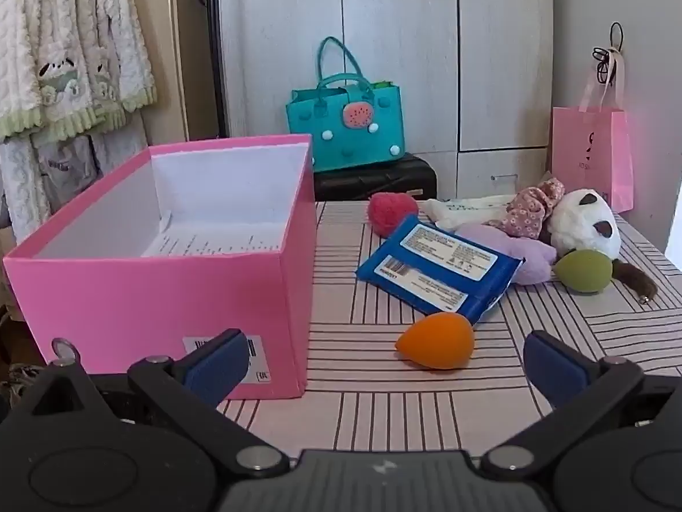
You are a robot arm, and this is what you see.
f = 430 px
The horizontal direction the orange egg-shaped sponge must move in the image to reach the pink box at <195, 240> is left.
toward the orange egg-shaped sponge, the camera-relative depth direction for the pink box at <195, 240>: closer
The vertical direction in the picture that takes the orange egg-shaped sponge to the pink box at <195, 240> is up.
